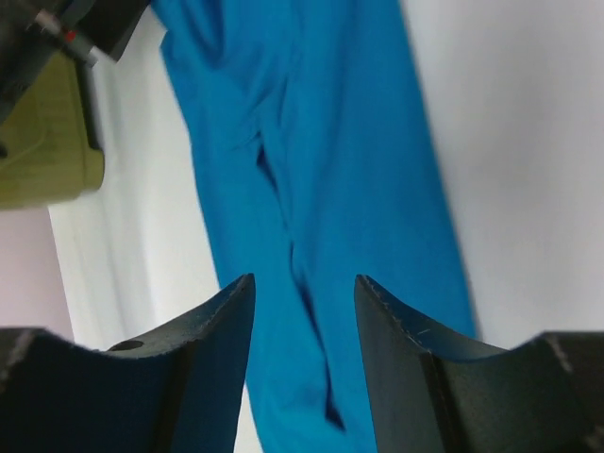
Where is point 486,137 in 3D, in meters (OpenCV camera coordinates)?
(0.091, -0.044, 0.197)

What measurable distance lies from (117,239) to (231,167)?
0.28 meters

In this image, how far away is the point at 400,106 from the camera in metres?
0.22

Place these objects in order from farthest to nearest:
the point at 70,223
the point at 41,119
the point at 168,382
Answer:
the point at 70,223, the point at 41,119, the point at 168,382

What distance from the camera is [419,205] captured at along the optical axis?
0.726ft

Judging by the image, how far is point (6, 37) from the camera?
0.28 meters

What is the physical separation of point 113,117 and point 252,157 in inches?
10.11

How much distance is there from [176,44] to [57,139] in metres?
0.22

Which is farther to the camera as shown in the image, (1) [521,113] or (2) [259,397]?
(2) [259,397]

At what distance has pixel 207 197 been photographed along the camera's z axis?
1.101ft

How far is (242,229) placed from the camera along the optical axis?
317mm

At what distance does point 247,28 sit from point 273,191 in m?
0.12

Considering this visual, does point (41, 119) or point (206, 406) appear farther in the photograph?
point (41, 119)

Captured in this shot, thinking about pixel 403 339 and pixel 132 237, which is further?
pixel 132 237

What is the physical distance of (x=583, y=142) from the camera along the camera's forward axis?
0.17 meters

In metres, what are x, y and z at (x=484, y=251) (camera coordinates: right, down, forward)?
(0.096, 0.018, 0.208)

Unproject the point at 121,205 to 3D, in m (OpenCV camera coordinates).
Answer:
(-0.249, -0.018, 0.470)

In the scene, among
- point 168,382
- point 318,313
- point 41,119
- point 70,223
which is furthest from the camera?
point 70,223

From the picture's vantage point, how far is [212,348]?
0.284ft

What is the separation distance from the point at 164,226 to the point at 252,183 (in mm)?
168

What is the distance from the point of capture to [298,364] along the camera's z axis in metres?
0.29

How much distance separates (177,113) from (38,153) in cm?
18.2

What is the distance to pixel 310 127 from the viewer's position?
10.05 inches
